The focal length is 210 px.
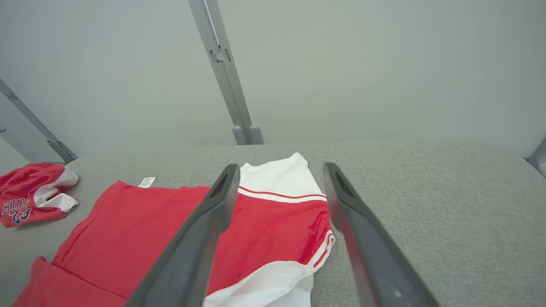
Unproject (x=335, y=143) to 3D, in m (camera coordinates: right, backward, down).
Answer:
(0.134, -0.445, -0.018)

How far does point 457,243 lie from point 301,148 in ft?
0.938

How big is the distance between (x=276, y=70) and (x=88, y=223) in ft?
1.852

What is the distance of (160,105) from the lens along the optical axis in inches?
30.99

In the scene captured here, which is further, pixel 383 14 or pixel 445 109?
pixel 445 109

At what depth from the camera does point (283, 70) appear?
61.8 cm

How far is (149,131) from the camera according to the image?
88.7cm

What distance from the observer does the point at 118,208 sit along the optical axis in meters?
0.374

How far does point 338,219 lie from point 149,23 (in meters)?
0.756

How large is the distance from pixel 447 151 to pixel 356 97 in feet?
1.016

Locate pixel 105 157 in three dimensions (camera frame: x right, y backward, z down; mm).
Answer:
(-455, -558, 14)

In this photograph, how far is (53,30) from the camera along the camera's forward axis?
2.133 ft

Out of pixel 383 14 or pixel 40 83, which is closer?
pixel 383 14

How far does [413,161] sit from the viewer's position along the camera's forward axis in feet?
1.181

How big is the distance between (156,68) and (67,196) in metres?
0.465

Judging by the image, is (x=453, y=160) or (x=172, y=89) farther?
(x=172, y=89)

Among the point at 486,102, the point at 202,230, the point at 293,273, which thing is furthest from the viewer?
the point at 486,102

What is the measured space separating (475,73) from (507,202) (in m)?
0.417

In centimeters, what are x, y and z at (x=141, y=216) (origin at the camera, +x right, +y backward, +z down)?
(-22.4, -35.4, 11.0)

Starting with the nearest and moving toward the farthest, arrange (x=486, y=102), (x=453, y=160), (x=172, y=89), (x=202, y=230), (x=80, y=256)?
(x=202, y=230)
(x=80, y=256)
(x=453, y=160)
(x=486, y=102)
(x=172, y=89)

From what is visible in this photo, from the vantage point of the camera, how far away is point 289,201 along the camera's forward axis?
32.1cm

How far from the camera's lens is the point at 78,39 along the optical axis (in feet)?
2.170

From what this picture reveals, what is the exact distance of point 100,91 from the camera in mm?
791
